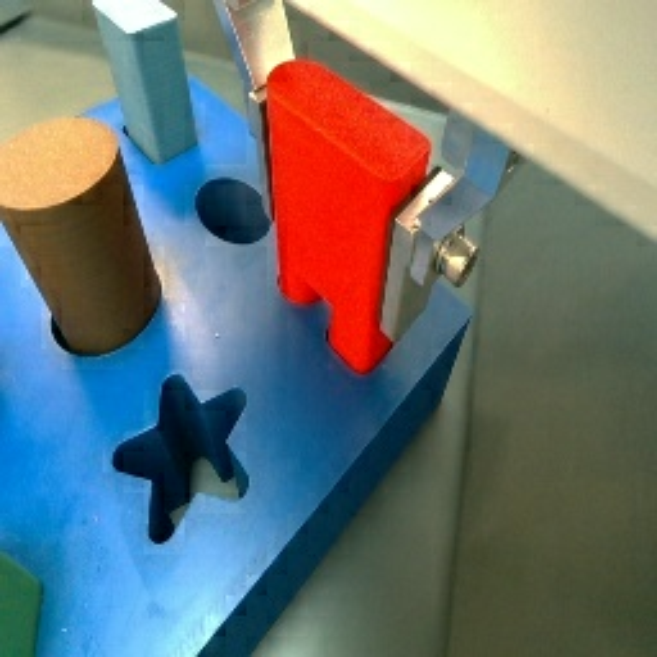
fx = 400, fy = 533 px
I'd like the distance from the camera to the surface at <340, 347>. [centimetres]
14.9 centimetres
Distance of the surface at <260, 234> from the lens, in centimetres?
22.1 centimetres
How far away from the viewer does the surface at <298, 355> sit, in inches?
5.9 inches
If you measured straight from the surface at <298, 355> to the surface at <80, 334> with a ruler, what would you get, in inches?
3.0 inches
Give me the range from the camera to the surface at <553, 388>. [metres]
0.166 metres
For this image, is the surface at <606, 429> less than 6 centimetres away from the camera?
no
